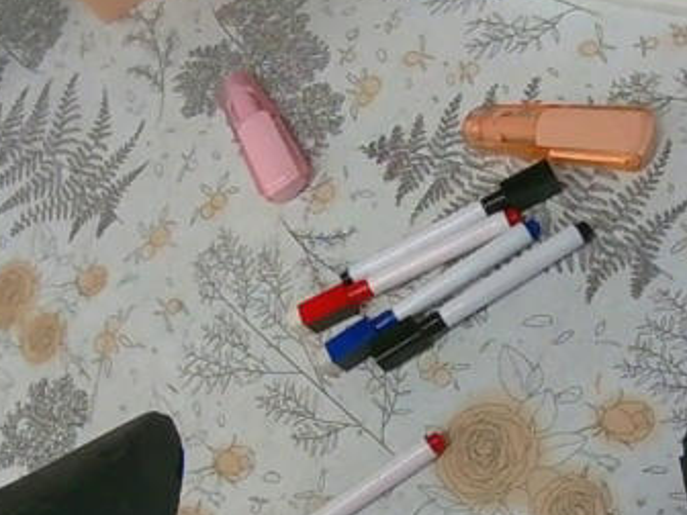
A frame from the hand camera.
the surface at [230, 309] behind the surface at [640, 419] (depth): 11 cm
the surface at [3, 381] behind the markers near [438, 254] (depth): 10 cm
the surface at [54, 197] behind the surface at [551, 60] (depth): 11 cm
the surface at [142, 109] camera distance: 51 cm
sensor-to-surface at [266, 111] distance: 46 cm
